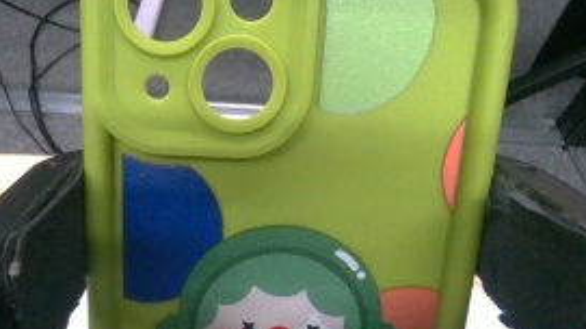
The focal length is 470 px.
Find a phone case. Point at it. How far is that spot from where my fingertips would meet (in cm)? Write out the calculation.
Where the fingertips would meet: pixel (267, 188), depth ≈ 11.2 cm
Phone case: pixel (286, 211), depth ≈ 8.4 cm
Ahead = object depth - fingertip depth = 8.4 - 11.2 = -2.8 cm
Right of the fingertips ≈ 0.1 cm
Down from the fingertips ≈ 0.2 cm
Total distance = √(ahead² + right² + down²) = √((-2.8)² + 0.1² + 0.2²) = 2.8 cm
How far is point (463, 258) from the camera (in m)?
0.08
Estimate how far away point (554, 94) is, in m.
1.26
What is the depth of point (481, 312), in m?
0.24
